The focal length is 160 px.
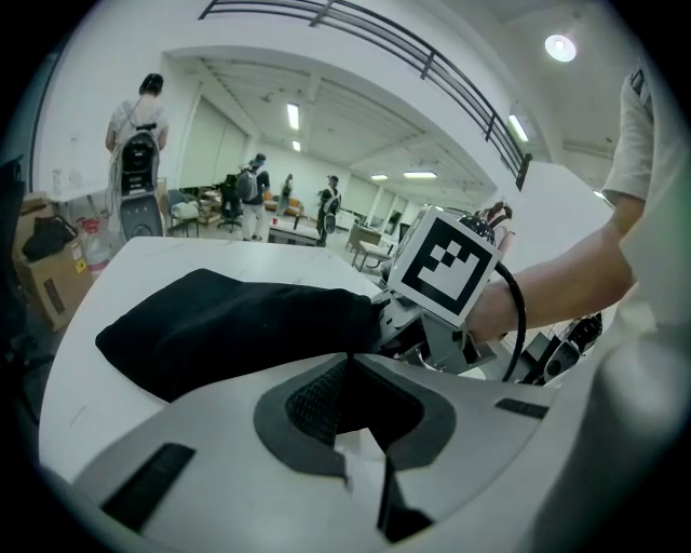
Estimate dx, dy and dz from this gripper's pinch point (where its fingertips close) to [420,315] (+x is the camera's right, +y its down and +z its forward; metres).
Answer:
(0.045, -0.022, 0.002)

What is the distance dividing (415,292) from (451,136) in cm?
282.9

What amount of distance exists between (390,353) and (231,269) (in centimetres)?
36.8

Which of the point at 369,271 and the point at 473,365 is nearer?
the point at 473,365

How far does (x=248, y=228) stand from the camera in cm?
269.7

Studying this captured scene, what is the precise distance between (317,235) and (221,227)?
2632 mm

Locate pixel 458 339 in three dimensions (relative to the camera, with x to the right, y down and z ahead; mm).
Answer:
(87, 53, 111)

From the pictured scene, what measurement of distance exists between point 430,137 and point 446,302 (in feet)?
10.602

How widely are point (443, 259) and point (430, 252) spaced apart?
10 millimetres

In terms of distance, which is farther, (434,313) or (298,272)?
(298,272)

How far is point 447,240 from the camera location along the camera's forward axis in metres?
0.100

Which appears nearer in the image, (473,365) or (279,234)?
(473,365)

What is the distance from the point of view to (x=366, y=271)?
2.625 meters

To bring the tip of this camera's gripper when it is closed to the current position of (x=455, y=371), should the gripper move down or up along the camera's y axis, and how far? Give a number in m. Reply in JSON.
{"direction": "down", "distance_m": 0.042}

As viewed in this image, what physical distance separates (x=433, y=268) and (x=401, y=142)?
3952 mm

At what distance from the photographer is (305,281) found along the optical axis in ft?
1.336

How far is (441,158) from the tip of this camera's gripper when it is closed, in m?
4.121

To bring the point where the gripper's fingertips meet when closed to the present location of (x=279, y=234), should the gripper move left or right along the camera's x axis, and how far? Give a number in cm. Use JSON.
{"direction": "left", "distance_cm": 82.0}

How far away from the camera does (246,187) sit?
2.277 m

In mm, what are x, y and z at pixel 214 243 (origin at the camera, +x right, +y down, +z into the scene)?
(-387, -87, 392)

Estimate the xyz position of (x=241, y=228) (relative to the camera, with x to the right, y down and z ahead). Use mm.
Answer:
(-2474, -1046, 3319)

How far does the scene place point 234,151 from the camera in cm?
359.6

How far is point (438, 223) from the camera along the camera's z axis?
0.100m

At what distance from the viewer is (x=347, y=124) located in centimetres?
277.4

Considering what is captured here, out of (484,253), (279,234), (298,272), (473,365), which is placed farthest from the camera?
(279,234)

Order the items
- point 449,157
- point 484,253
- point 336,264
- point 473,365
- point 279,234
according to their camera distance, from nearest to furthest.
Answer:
point 484,253
point 473,365
point 336,264
point 279,234
point 449,157

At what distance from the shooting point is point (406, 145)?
2.642m
